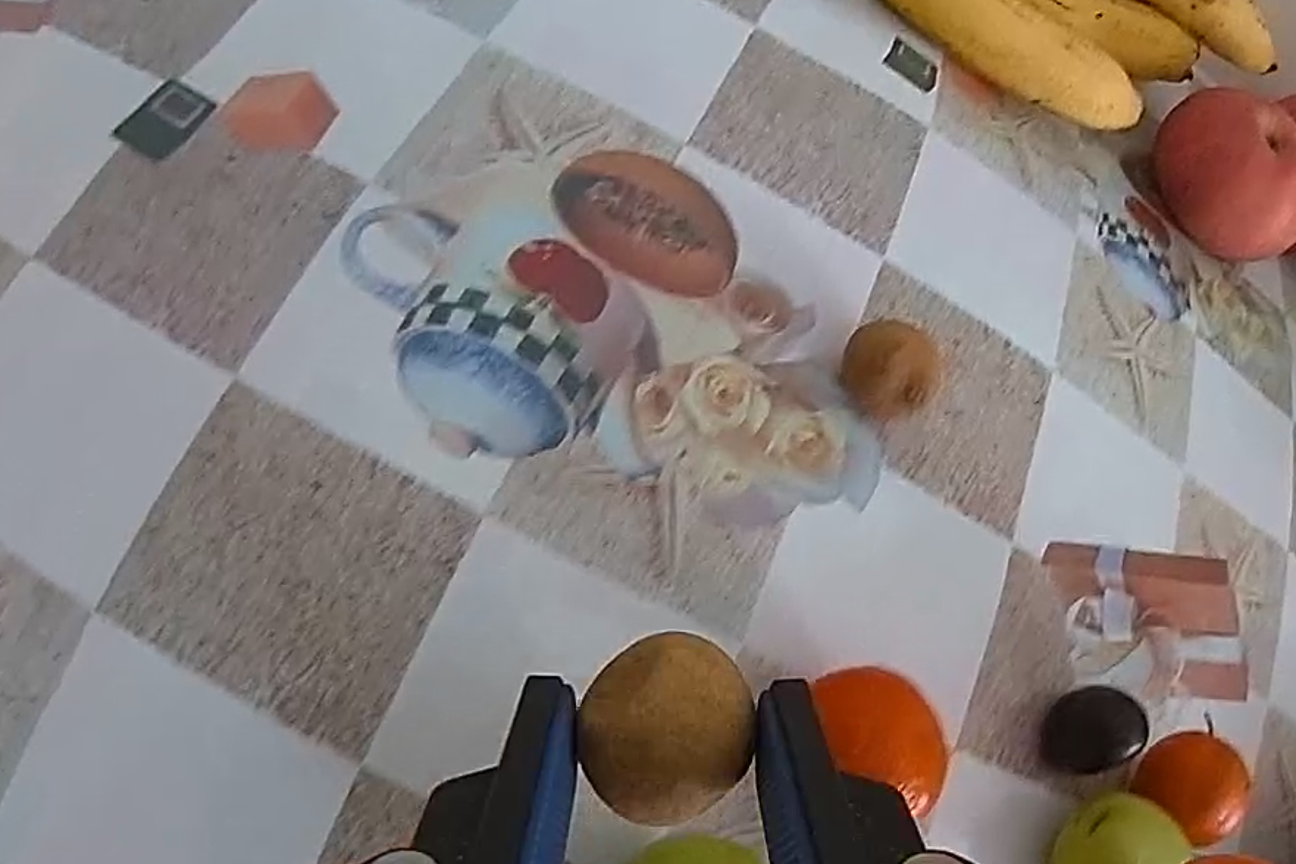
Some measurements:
Any idea how wide the small round brown fruit at pixel 888,362 is?
Answer: Approximately 0.027 meters.
Looking at this photo, what's the depth of the small round brown fruit at pixel 888,362?
Answer: Approximately 0.220 meters.
